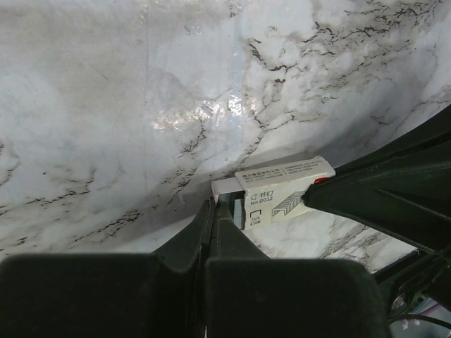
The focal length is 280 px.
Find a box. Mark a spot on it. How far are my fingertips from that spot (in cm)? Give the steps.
Where the fingertips would meet: pixel (215, 207), depth ≈ 14.9 cm
Box: pixel (265, 195), depth ≈ 14.8 cm
Ahead = object depth - fingertip depth = 14.8 - 14.9 = -0.1 cm
Right of the fingertips ≈ 2.7 cm
Down from the fingertips ≈ -0.6 cm
Total distance = √(ahead² + right² + down²) = √((-0.1)² + 2.7² + (-0.6)²) = 2.8 cm
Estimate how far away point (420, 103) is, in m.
0.214
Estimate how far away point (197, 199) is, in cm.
15.0
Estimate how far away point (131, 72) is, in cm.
10.8
